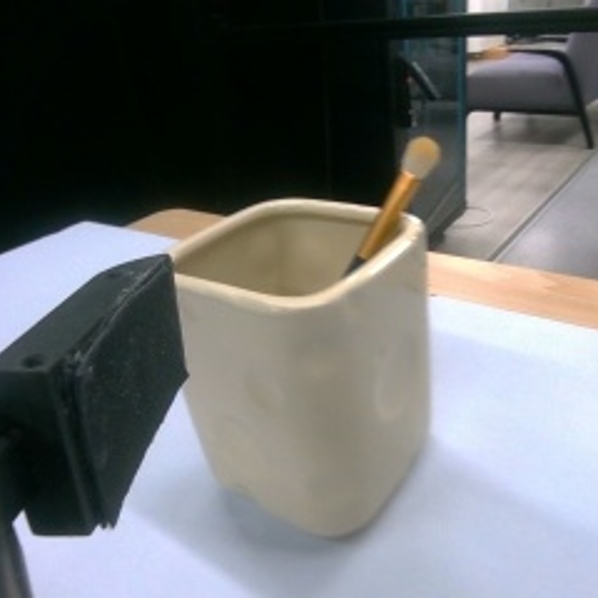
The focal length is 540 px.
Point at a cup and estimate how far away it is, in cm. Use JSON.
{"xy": [307, 355], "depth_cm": 16.1}
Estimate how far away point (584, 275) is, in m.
1.769
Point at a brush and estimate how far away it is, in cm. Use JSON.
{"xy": [422, 155], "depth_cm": 18.5}
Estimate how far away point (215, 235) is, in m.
0.212
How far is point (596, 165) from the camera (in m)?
2.733
